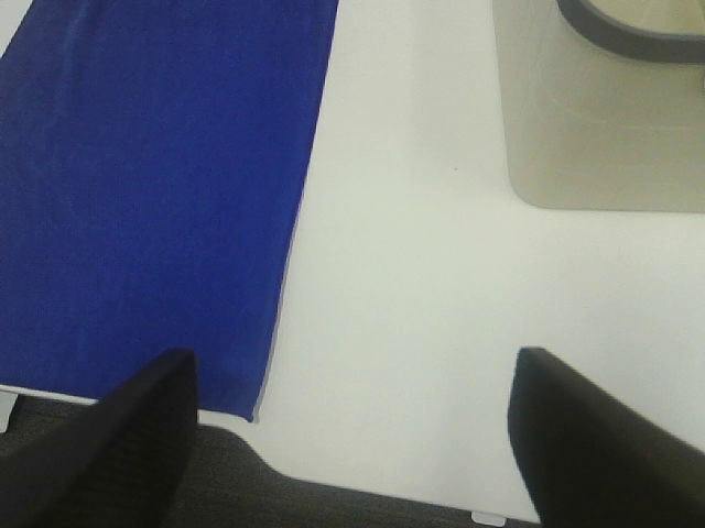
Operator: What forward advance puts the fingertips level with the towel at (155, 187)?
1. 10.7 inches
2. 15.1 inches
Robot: 2
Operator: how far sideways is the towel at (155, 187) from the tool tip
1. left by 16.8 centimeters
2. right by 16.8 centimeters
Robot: 1
